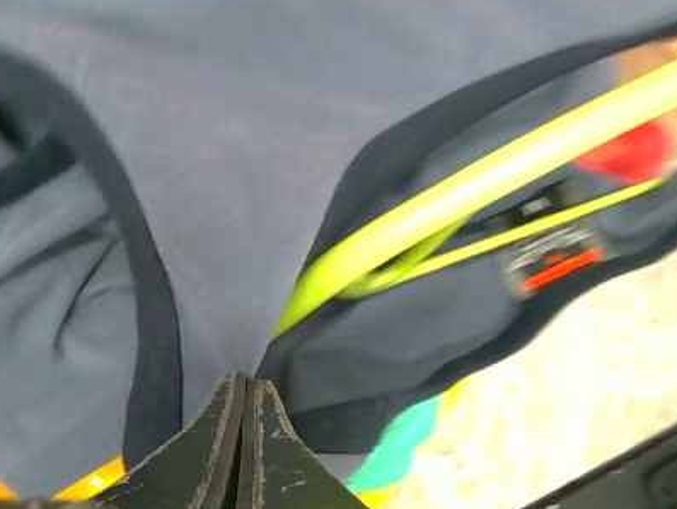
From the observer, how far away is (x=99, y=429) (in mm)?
233

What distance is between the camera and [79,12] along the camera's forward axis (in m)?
0.219

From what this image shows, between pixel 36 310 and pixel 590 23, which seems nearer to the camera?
pixel 36 310

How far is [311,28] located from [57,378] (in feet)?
0.509

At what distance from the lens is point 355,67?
0.814 ft

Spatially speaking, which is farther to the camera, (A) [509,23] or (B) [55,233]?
(A) [509,23]

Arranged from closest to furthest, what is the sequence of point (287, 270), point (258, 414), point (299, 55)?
point (258, 414) → point (287, 270) → point (299, 55)

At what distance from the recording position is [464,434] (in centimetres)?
40.6

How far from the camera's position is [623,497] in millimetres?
449

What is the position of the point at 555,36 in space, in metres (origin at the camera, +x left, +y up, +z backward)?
(-0.081, 0.081, -0.267)

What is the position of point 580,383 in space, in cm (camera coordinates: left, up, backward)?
(-15.9, -8.6, -45.1)

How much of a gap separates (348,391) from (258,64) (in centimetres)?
12.6

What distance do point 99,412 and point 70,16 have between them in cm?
13.7

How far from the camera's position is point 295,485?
0.085 metres

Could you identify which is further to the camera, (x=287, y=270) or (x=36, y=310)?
(x=36, y=310)

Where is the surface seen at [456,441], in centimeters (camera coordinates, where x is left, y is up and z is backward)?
(-7.1, -11.3, -40.3)

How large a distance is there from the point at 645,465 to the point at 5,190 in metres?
0.436

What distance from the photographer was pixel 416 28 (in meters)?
0.259

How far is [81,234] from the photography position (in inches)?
9.25

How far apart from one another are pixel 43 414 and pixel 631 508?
39.3 cm

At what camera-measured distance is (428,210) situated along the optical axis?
0.539 feet

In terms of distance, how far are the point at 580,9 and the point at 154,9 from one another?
0.160 meters

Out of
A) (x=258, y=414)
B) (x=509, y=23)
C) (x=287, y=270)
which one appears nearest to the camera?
(x=258, y=414)
